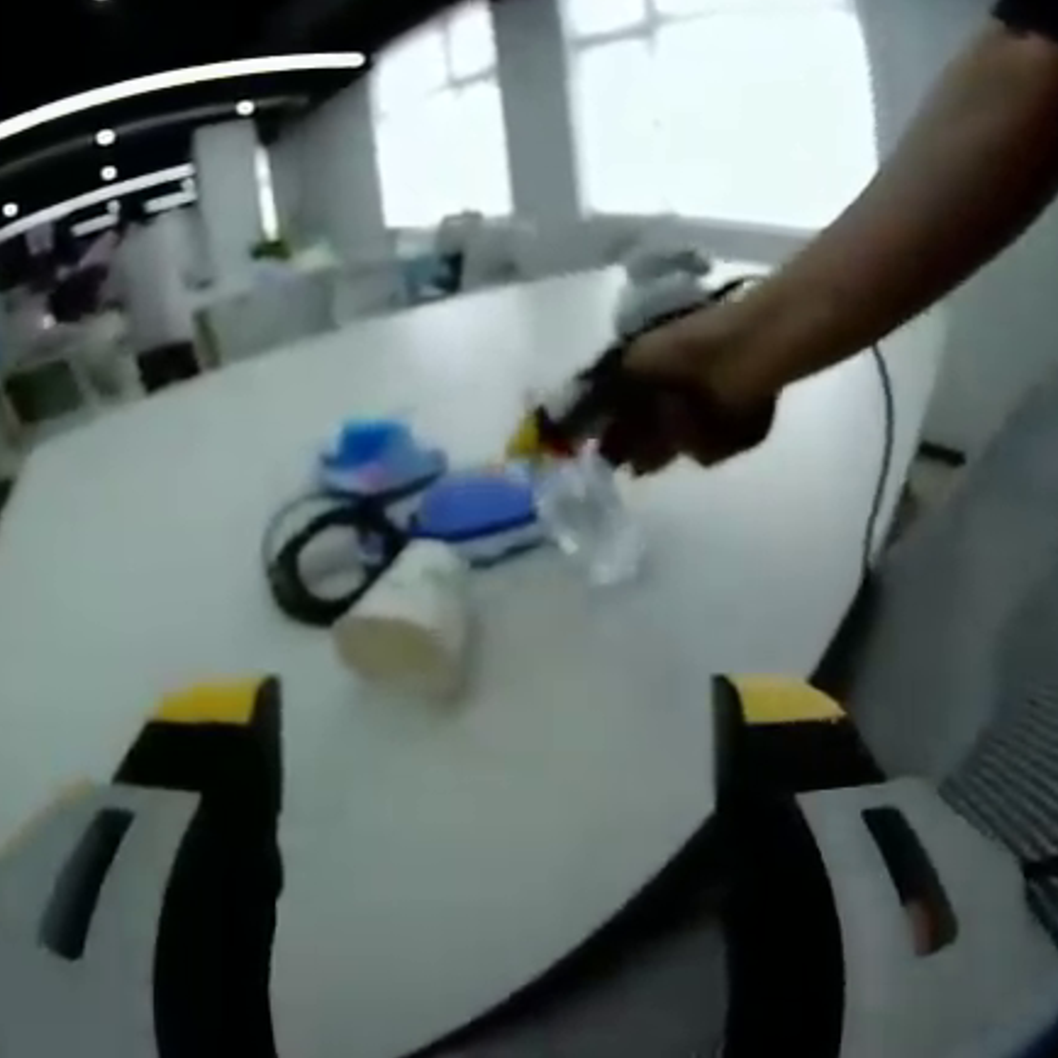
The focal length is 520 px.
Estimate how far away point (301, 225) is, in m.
5.786
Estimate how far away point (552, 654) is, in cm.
30.6
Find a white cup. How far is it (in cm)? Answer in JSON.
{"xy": [403, 637], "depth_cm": 26.4}
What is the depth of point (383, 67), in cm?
360.6
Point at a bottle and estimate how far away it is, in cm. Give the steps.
Position in the image: (581, 508)
Opposite edges: (560, 456), (615, 584)
Span in the image = sqrt((615 - 560)^2 + (584 - 456)^2) = 139 px
True span: about 9.9 cm
Distance from the camera = focal length * true span / span in the image = 520 * 9.9 / 139 = 37.0 cm
